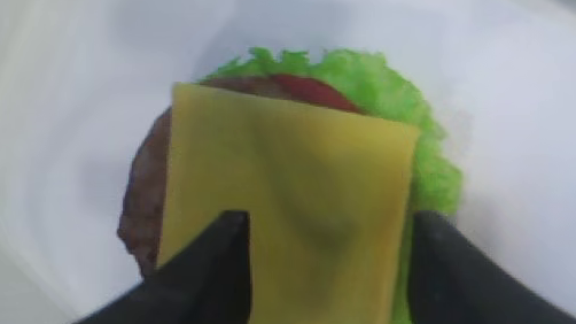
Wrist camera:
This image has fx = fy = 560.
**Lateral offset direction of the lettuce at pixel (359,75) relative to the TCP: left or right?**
right

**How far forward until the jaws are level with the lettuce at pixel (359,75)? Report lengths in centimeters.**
8.1

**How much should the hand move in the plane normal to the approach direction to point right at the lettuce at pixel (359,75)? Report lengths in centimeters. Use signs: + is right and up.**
(1.0, 2.5)

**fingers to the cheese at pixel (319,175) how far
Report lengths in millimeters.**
53

